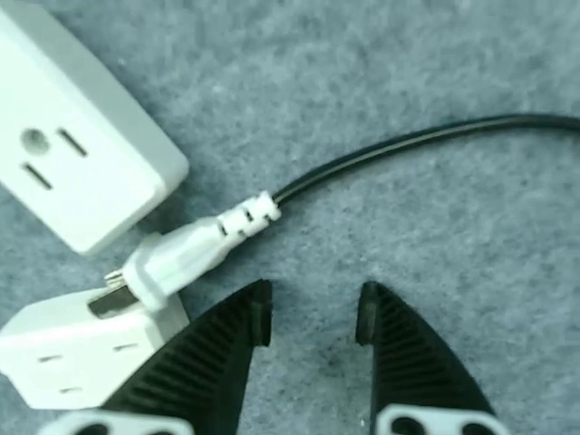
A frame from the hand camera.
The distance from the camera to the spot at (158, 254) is 0.097 meters.
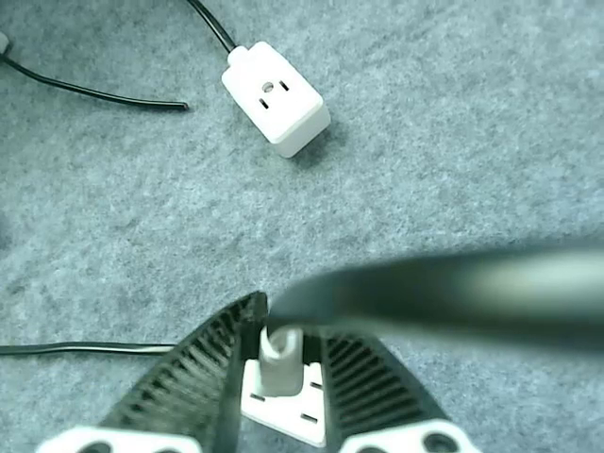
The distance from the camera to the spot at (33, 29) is 0.258 meters.
